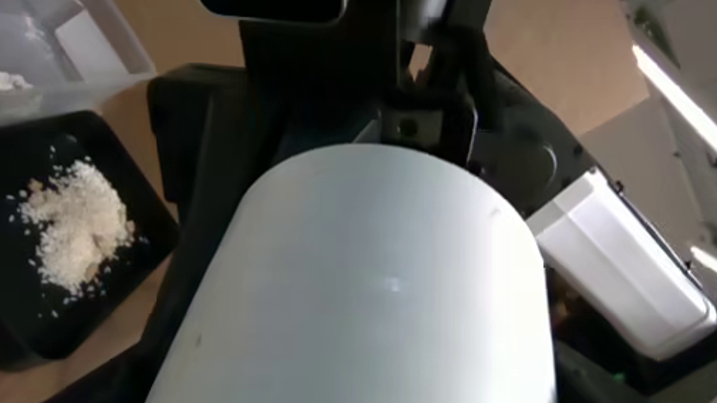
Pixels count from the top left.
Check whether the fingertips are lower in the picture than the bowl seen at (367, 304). Yes.
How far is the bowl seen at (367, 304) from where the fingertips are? About 1.2in.
